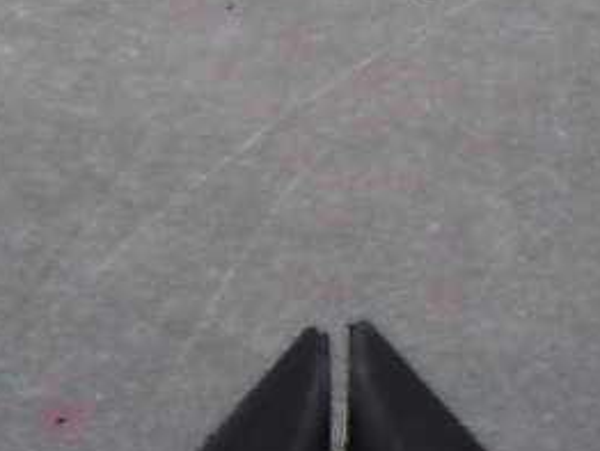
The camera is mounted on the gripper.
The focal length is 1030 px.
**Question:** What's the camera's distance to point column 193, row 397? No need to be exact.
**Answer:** Approx. 27 cm.

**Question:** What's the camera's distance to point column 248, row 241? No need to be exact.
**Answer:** Approx. 31 cm.

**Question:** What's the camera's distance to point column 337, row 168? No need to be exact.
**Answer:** Approx. 34 cm.

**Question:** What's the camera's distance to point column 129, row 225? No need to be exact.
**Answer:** Approx. 31 cm.

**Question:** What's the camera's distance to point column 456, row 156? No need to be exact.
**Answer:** Approx. 35 cm.

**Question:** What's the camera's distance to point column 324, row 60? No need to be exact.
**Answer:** Approx. 39 cm.

